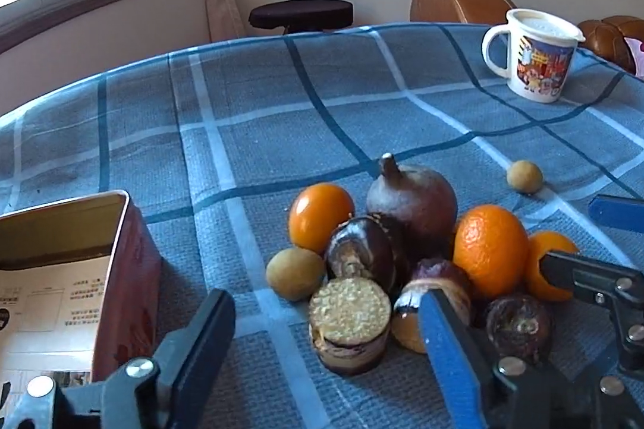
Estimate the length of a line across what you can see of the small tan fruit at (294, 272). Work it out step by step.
True size ≈ 2.6 cm
Opposite edges: (283, 297), (306, 249)
Size in pixels = sqrt((306 - 283)^2 + (297 - 249)^2) = 53 px
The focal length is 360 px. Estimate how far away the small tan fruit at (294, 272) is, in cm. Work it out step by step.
Depth = focal length * true size / size in pixels = 360 * 2.6 / 53 = 17.7 cm
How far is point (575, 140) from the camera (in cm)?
30.8
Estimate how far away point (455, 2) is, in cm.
114.8
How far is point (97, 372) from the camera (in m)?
0.10
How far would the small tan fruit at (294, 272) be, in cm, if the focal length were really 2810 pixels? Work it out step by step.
Depth = focal length * true size / size in pixels = 2810 * 2.6 / 53 = 137.8 cm
